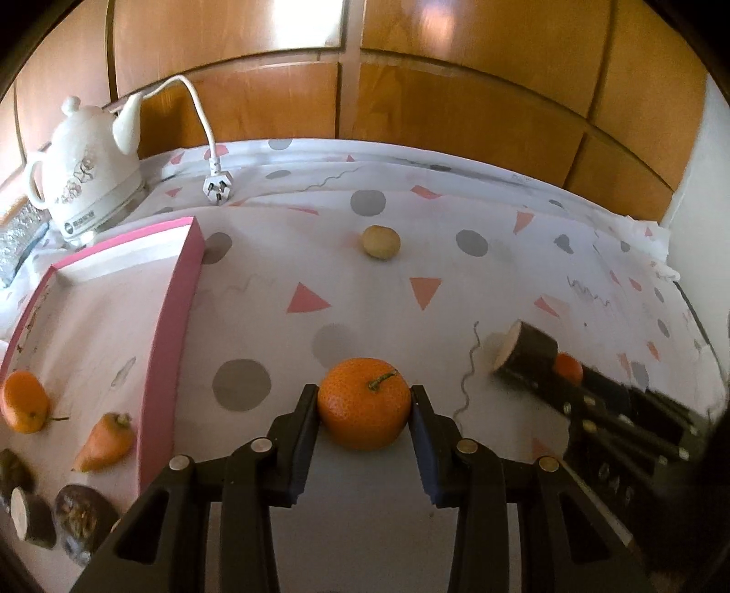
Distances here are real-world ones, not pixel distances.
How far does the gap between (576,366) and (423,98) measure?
35.5cm

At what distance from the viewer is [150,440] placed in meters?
0.079

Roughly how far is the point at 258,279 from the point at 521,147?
0.413 m

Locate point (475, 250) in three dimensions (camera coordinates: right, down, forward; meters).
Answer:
(0.098, -0.059, 0.226)

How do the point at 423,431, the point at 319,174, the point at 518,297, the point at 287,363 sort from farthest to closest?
the point at 319,174
the point at 518,297
the point at 287,363
the point at 423,431

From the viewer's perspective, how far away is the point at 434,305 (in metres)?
0.179

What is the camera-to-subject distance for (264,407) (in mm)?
122

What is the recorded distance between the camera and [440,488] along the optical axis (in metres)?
0.064

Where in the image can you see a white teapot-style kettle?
(87, 178)

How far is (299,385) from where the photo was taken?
0.432 ft

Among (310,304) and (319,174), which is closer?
(310,304)

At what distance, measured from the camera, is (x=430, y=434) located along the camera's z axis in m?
0.083

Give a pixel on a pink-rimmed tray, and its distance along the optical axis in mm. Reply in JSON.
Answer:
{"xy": [171, 338], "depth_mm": 120}

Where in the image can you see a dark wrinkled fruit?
(80, 511)

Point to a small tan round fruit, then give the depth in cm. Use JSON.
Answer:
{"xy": [381, 243], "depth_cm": 19.2}

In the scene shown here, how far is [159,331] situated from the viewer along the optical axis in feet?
0.347

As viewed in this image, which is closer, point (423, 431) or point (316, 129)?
point (423, 431)

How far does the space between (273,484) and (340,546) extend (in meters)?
0.054

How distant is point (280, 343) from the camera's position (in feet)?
0.478

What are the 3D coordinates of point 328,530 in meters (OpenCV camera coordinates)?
(-0.014, 0.086, 0.089)

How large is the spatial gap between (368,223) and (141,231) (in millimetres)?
191
